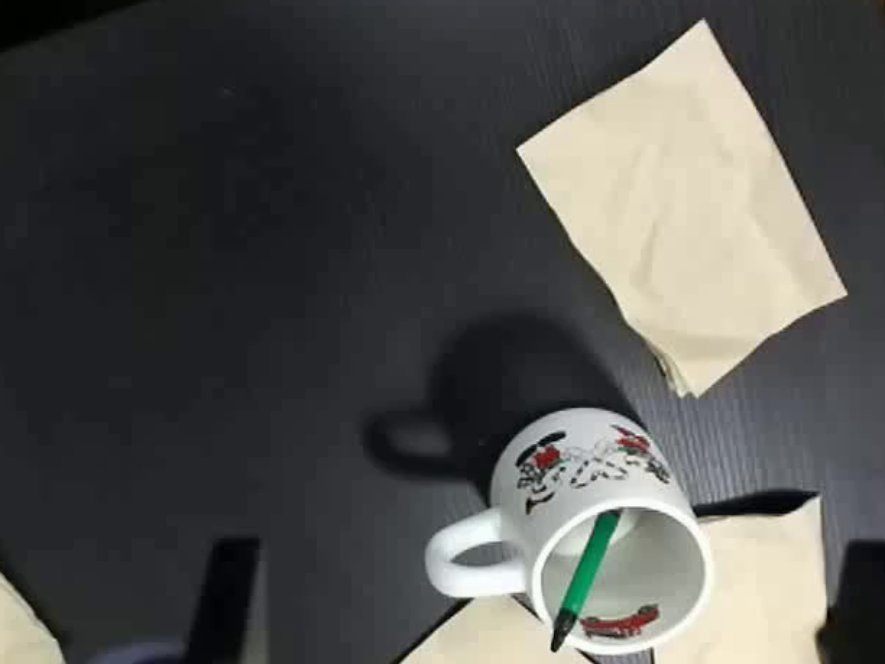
open gripper how much for the cream napkin seen at 658,169? I need it in cm. Leave out the unit.
=> 10.4
How far does the cream napkin seen at 658,169 lie from the point of view of this shot? I need it in cm. Leave out the unit.
=> 53.3
